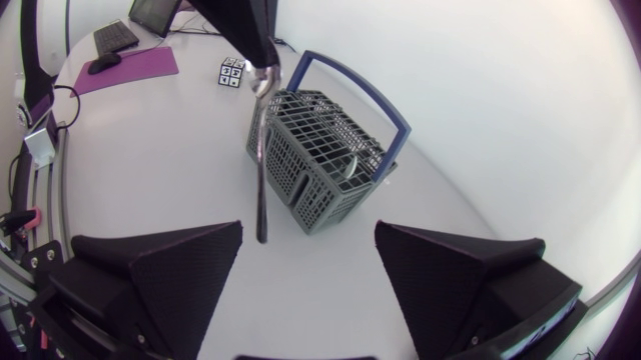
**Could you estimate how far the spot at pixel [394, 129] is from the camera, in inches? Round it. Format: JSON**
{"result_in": 29}

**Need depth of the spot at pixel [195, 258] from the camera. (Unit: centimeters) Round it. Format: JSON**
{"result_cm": 6}

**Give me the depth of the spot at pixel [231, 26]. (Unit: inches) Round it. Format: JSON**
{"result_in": 4}

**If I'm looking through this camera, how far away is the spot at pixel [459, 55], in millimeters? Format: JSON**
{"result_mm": 513}

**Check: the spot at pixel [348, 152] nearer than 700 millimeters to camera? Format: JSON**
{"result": true}

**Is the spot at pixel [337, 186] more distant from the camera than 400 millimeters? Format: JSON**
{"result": false}

